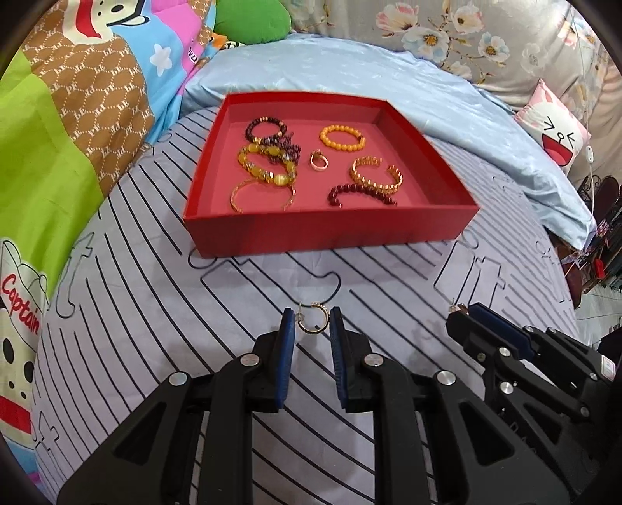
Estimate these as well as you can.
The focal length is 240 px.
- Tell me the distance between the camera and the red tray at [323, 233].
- The camera is 0.174 m from the red tray at [323, 233].
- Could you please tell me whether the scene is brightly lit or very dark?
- Brightly lit
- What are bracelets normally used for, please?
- Wearing on the wrist as jewellery
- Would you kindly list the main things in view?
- There is a red tray holding bracelets and a ring, a small gold hoop, black gripper jaws, patterned bedding and pillows.
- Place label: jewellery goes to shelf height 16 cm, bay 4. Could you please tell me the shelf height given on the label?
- 16 cm
